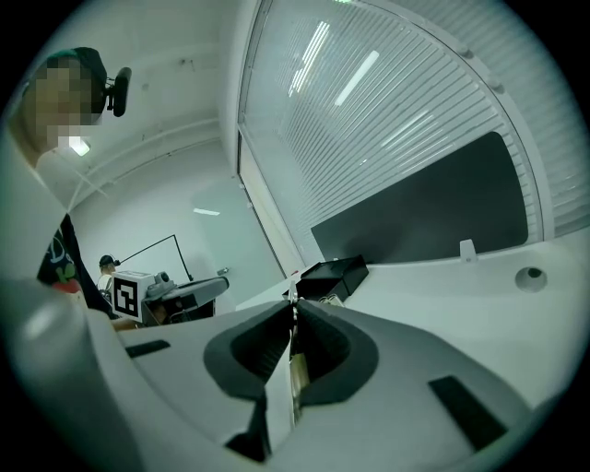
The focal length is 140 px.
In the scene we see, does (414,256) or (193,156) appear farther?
(193,156)

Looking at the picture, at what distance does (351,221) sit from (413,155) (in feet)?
0.996

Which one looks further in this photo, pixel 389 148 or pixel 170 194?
pixel 170 194

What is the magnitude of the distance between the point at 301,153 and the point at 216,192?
6.011ft

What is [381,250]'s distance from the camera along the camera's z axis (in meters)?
0.440

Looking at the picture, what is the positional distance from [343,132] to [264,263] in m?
1.866

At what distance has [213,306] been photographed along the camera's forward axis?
215mm

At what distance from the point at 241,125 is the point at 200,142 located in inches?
59.85

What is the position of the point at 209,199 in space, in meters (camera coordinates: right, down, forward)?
(-1.304, -0.523, 1.926)

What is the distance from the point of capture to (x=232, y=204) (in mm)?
1989

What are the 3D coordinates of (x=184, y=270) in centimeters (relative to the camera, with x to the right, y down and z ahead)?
(-137.9, 47.0, 145.9)

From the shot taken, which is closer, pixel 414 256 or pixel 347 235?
pixel 414 256

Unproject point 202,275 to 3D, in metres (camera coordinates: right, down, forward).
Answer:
(-1.345, 0.613, 1.778)

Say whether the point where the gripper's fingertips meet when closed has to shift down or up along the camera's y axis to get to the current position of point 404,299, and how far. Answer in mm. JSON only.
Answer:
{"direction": "down", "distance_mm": 101}

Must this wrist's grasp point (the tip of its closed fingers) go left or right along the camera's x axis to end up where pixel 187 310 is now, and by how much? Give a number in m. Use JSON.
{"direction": "left", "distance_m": 0.151}

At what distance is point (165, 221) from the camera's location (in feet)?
5.662

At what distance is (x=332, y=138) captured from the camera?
1.523 feet

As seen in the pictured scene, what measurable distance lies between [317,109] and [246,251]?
1866mm

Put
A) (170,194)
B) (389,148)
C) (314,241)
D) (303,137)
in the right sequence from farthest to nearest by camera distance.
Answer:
(170,194)
(314,241)
(303,137)
(389,148)

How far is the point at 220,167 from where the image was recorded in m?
2.022

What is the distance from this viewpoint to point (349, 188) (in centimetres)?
49.9

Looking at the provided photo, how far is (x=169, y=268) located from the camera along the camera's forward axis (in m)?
1.415

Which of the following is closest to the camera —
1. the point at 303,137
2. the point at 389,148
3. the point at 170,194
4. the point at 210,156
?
the point at 389,148

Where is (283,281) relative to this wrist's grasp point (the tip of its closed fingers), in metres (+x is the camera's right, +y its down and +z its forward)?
(-0.068, 0.284, 0.833)

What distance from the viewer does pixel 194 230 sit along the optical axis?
1.830 metres

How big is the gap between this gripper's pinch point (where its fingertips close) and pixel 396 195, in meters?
0.395

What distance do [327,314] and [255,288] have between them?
2.071 meters
